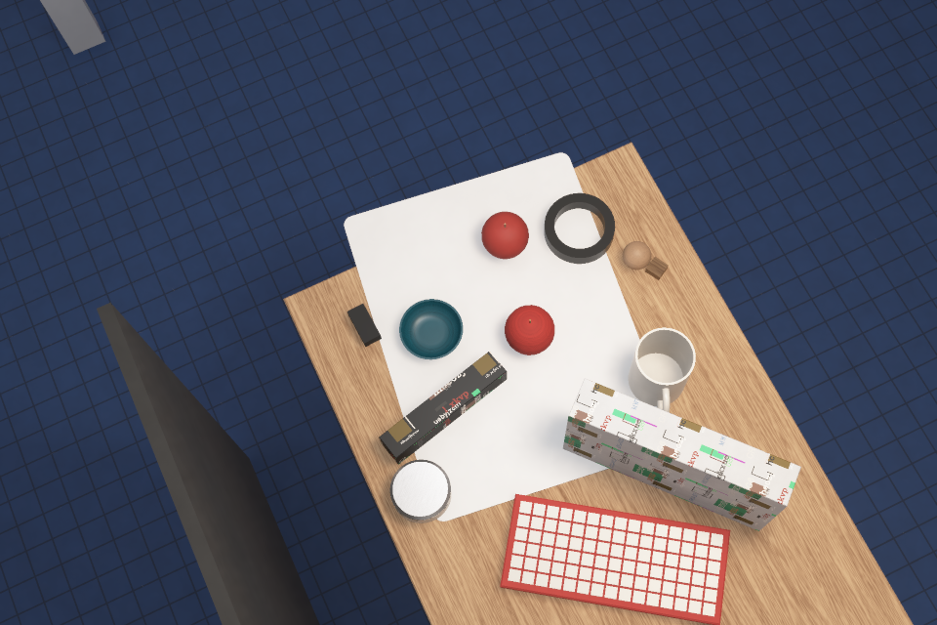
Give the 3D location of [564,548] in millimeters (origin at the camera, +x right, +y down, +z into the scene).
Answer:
(133, 325, 1728)

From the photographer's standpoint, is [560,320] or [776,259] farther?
[776,259]

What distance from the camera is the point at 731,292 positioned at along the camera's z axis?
262.9 centimetres

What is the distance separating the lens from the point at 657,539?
1.725 meters

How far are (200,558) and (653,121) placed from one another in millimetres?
1600

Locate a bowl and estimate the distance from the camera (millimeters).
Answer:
(430, 329), 1850 millimeters

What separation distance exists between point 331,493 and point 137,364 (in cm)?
93.3

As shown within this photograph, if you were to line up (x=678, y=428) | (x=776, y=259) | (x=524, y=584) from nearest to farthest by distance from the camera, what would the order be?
(x=678, y=428) < (x=524, y=584) < (x=776, y=259)

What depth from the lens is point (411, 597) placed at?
2.442 metres

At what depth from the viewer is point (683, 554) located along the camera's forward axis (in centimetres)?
171.8

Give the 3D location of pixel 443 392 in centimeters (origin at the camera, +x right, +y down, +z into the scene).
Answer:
(-3.5, 11.3, 177.7)

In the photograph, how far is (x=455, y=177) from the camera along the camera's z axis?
2.738m

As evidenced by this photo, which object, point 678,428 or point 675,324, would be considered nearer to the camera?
point 678,428

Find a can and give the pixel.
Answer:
(421, 491)

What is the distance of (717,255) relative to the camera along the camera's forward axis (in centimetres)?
265.8

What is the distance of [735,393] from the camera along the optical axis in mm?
1810

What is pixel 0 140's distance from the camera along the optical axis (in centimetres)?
280.4

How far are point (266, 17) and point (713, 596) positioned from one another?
178.5 cm

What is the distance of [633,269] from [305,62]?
1268 millimetres
